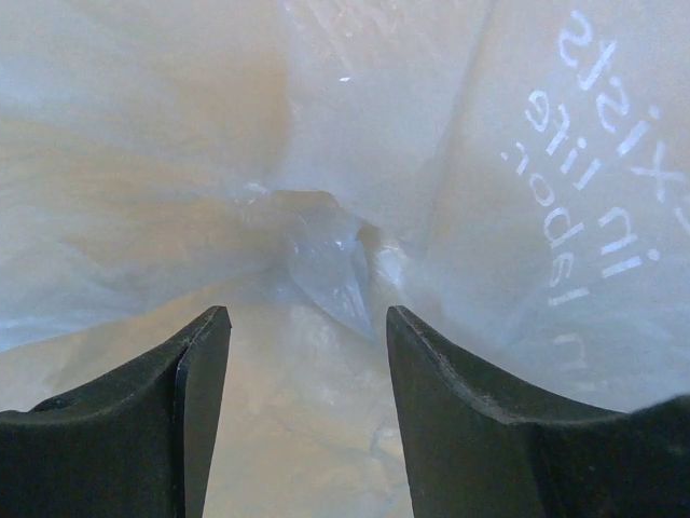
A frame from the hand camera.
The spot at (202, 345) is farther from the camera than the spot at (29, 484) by 6 cm.
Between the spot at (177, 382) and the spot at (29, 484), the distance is 4 cm.
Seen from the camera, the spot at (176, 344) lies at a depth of 10 cm.
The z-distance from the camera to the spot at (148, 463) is 7 cm.
